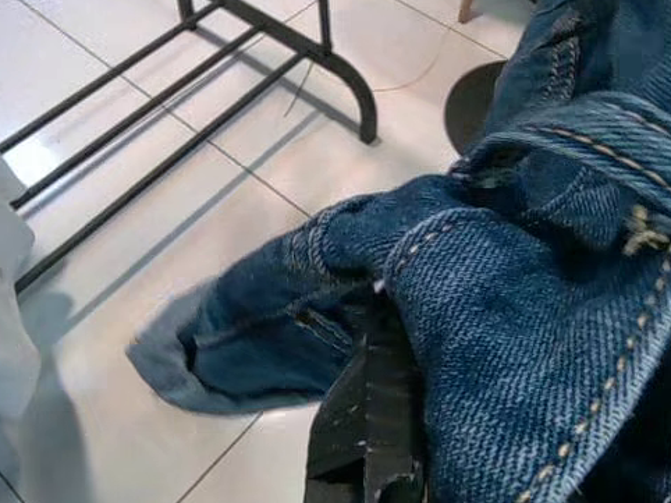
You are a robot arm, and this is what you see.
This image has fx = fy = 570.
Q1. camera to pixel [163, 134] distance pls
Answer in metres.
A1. approximately 0.979 metres

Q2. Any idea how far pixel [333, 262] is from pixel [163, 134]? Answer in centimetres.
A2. approximately 94.8 centimetres

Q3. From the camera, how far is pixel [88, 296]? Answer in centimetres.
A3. approximately 84.8 centimetres

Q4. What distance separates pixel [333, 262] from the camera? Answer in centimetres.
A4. approximately 10.3 centimetres

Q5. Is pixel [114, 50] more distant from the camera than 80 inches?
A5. no

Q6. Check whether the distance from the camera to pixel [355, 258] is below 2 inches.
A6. no

